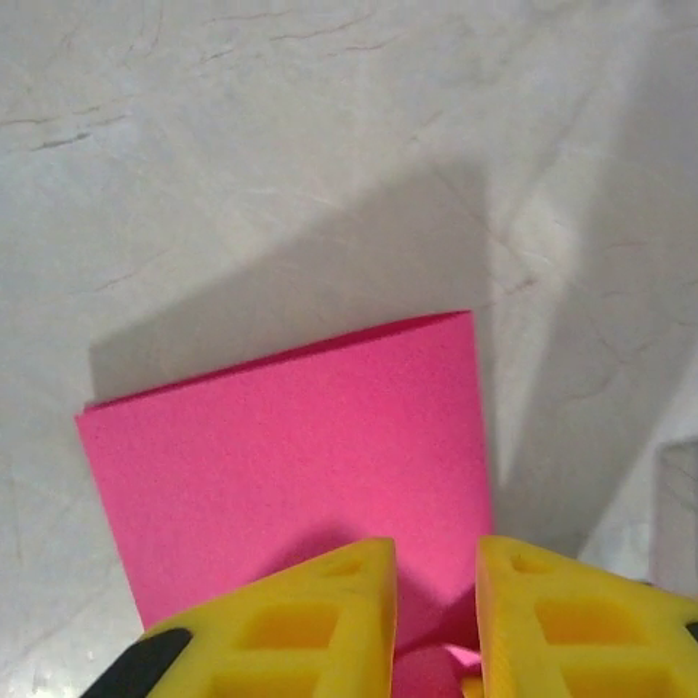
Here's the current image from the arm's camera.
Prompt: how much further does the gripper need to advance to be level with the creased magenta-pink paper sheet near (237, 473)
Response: 0.037 m.

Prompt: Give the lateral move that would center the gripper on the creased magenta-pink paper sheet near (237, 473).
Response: 0.045 m to the left.

